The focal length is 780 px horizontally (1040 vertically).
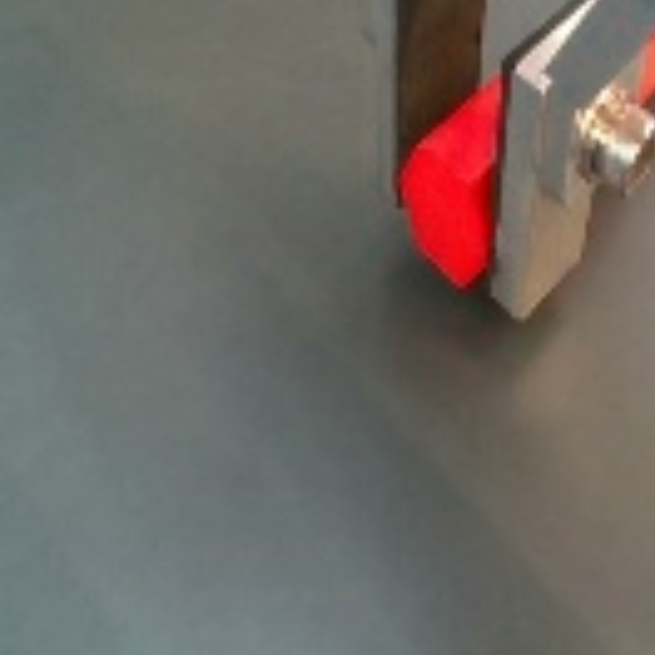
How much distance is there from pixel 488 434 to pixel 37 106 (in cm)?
12.1

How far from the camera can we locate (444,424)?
0.137 meters

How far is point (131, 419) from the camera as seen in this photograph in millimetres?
144

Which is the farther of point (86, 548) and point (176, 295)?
point (176, 295)

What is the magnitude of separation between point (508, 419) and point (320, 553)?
0.125ft

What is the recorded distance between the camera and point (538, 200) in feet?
0.421

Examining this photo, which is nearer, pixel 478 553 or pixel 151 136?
pixel 478 553

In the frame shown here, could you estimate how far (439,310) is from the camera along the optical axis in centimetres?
15.0

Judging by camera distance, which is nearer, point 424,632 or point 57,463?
point 424,632

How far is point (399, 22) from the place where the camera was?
137mm

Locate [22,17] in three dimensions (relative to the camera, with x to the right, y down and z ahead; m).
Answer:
(-0.076, -0.058, 0.207)

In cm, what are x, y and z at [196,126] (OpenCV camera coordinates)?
(-2.9, -3.4, 18.2)

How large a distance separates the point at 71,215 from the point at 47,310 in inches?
0.77

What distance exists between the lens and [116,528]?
0.438ft

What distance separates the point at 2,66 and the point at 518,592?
15.4cm

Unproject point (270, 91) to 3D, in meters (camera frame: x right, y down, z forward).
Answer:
(-0.013, -0.041, 0.186)

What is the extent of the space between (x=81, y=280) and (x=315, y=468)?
2.32 inches

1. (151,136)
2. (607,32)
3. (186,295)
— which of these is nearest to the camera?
(607,32)

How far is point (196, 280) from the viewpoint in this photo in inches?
6.27

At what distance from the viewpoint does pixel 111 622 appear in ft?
0.411

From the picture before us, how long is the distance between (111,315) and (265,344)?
3.1 cm

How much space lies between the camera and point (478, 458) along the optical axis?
13.3 centimetres

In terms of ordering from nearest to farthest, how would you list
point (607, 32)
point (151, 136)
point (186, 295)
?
point (607, 32)
point (186, 295)
point (151, 136)
